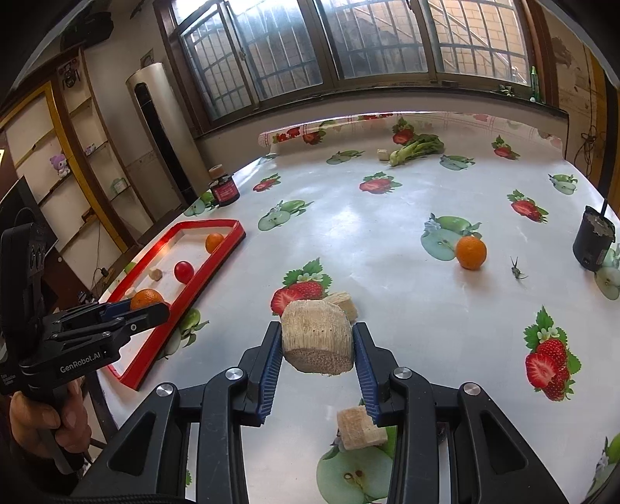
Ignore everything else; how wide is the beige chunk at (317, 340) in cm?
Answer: I'd estimate 3.2cm.
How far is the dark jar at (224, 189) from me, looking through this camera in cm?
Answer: Maybe 48.7cm.
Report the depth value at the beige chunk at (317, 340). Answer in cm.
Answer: 10.0cm or so.
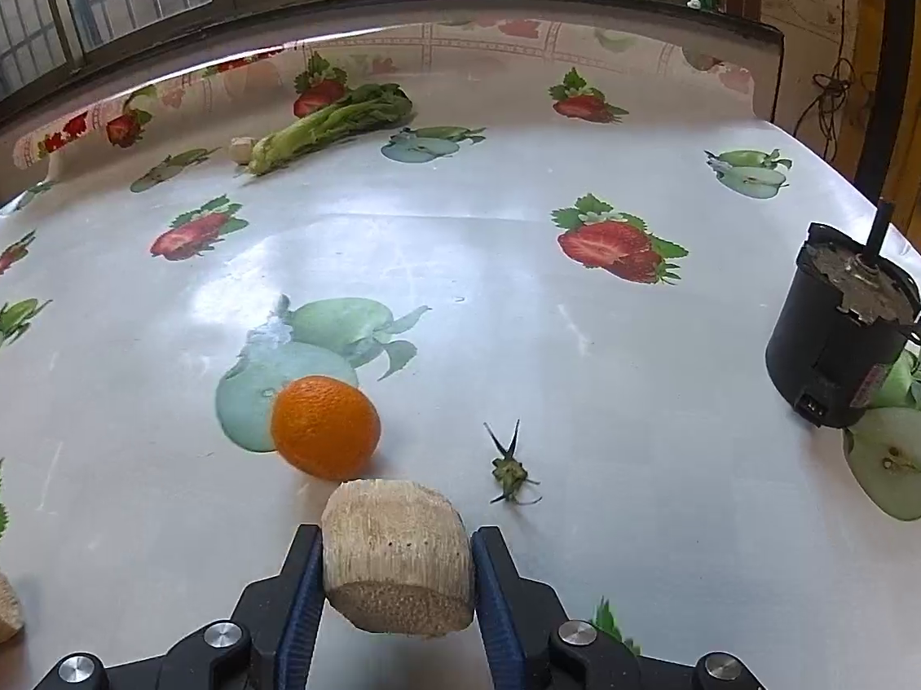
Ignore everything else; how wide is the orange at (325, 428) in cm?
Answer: I'd estimate 3.6cm.
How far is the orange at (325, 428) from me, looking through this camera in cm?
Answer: Maybe 15.1cm.
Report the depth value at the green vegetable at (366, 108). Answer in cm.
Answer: 37.9cm or so.
